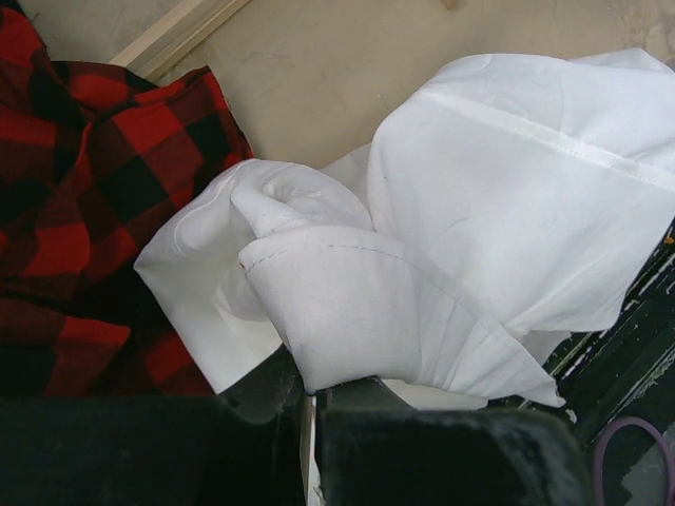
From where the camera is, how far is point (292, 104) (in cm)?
38.3

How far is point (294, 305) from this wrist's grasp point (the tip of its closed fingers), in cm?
4.7

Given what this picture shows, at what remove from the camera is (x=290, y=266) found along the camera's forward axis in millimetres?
107

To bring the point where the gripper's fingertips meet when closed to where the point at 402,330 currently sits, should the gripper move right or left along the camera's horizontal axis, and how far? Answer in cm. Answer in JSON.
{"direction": "right", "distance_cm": 2.5}

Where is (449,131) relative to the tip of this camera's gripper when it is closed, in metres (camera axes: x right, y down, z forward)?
(0.059, -0.085, 0.047)

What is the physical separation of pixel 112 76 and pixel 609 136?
0.342m

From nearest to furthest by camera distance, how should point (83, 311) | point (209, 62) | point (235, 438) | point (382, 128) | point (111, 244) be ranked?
point (235, 438) → point (382, 128) → point (83, 311) → point (111, 244) → point (209, 62)

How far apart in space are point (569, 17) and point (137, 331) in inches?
19.10

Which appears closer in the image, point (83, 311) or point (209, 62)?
point (83, 311)

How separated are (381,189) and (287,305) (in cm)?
9.8

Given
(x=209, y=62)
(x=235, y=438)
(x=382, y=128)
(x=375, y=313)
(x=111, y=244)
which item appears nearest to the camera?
(x=235, y=438)

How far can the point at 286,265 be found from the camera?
107mm

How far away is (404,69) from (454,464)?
1.352 ft

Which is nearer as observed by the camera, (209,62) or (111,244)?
(111,244)

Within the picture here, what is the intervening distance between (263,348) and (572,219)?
19.8cm

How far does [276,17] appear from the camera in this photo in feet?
1.256

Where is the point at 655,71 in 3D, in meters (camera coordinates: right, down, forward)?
(0.160, -0.095, 0.207)

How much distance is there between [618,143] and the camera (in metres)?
0.199

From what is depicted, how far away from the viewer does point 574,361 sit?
0.397 m

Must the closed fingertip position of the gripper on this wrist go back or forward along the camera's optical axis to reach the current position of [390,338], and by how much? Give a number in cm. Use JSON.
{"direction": "back", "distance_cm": 3.9}

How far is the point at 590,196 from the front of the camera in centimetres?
20.1

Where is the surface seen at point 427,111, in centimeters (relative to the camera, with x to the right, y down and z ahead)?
(4.0, -6.9, 19.5)

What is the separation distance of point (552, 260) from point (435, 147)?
8.2 centimetres

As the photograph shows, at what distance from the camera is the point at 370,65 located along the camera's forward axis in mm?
388

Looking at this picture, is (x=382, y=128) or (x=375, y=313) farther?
(x=382, y=128)

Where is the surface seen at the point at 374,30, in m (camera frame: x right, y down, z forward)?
(0.031, -0.216, 0.389)

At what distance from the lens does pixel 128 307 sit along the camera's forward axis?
0.300 metres
